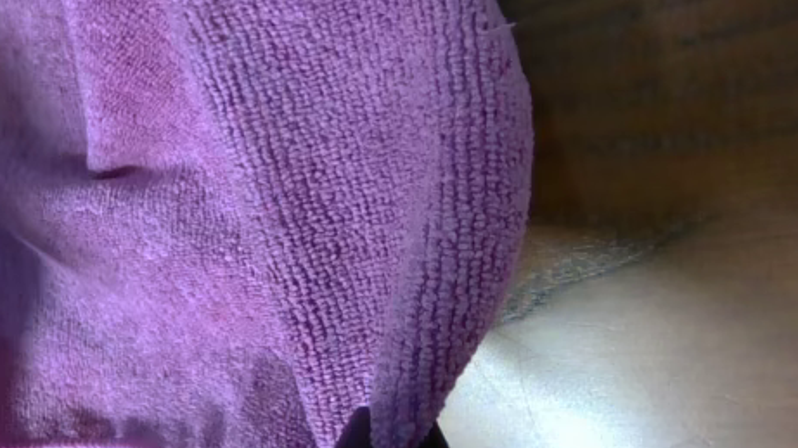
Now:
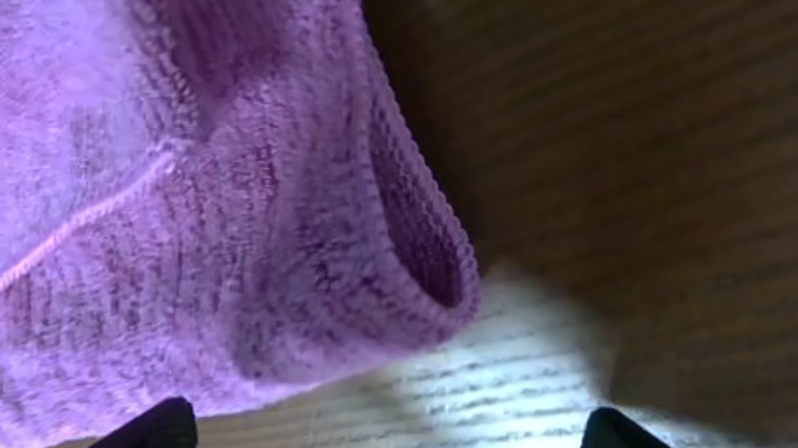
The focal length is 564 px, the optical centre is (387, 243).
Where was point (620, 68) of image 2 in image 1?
out of view
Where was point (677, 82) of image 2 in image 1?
out of view
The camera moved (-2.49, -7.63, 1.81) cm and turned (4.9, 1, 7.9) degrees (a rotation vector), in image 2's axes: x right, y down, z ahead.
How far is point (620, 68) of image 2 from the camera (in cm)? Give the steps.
Same point in image 1: out of view, so can't triangulate
Estimated depth ~ 9.4 cm
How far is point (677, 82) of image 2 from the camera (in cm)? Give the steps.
Same point in image 1: out of view, so can't triangulate
Estimated depth ~ 9.1 cm
